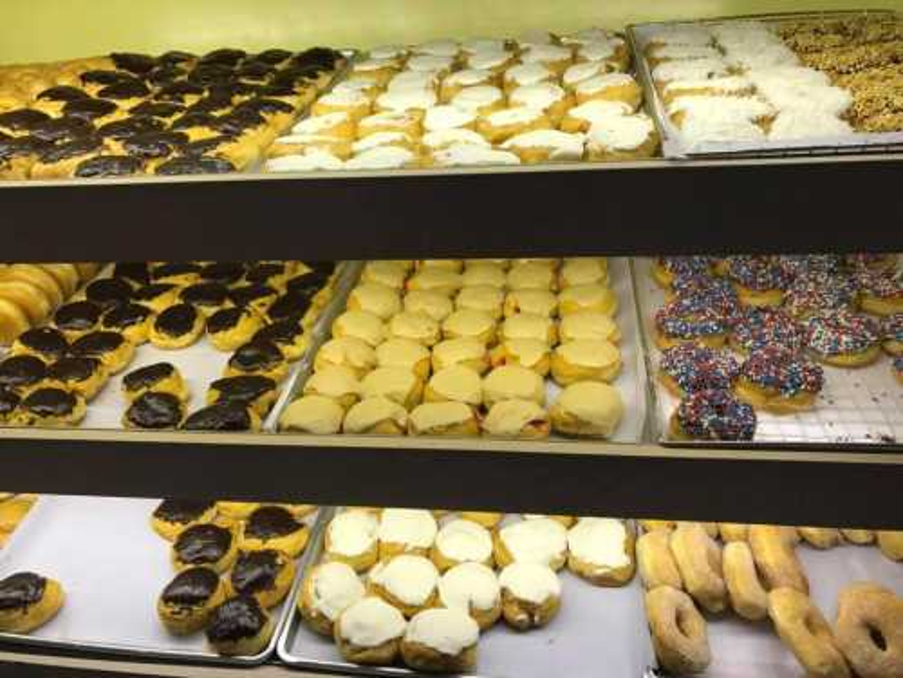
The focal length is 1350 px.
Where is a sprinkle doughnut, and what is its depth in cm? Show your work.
Location: (779, 380)
Endpoints: (739, 376), (822, 386)
Apparent span = √((822 − 739)² + (386 − 376)²) = 84 px
Real span ≈ 9.4 cm
Distance = focal length × real span ÷ apparent span = 1350 × 9.4 ÷ 84 = 151.1 cm
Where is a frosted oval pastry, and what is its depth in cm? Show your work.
Location: (587, 409)
Endpoints: (549, 414), (622, 405)
Apparent span = √((622 − 549)² + (414 − 405)²) = 74 px
Real span ≈ 8.4 cm
Distance = focal length × real span ÷ apparent span = 1350 × 8.4 ÷ 74 = 153.2 cm
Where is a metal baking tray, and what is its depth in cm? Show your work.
Location: (629, 358)
Endpoints: (300, 369), (643, 358)
Apparent span = √((643 − 300)² + (369 − 358)²) = 343 px
Real span ≈ 42.3 cm
Distance = focal length × real span ÷ apparent span = 1350 × 42.3 ÷ 343 = 166.5 cm
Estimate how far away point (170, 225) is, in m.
1.259
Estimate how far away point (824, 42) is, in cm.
167.4
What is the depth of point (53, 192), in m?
1.259
